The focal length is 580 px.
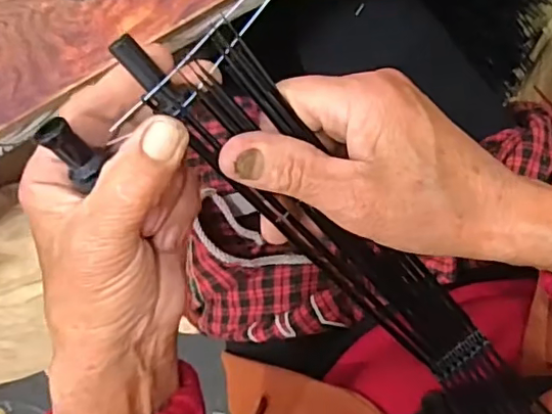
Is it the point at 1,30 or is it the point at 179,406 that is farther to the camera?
the point at 1,30

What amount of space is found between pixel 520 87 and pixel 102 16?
2.655ft

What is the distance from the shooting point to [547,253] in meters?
0.223

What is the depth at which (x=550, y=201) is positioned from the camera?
0.226 meters

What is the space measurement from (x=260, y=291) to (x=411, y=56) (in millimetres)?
266

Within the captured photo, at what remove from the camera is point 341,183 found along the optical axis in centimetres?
22.9

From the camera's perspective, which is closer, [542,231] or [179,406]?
[542,231]

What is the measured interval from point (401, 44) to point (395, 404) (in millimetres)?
341

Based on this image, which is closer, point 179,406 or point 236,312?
point 179,406

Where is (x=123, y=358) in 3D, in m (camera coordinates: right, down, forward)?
(-0.065, 0.065, 0.280)

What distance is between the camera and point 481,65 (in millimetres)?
953

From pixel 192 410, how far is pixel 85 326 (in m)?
0.080

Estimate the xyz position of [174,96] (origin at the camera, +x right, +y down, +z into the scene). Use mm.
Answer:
(-39, -45, 235)

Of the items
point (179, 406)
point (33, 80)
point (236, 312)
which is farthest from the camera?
point (236, 312)

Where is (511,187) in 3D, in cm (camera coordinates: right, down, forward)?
(9.7, -0.8, 22.5)

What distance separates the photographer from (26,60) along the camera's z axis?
387mm

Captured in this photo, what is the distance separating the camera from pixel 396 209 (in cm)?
22.4

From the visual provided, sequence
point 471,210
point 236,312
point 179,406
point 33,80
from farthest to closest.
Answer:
point 236,312, point 33,80, point 179,406, point 471,210

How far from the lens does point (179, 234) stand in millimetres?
275

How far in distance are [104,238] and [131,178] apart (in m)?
0.026

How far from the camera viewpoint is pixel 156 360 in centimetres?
29.7

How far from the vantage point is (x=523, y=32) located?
952mm
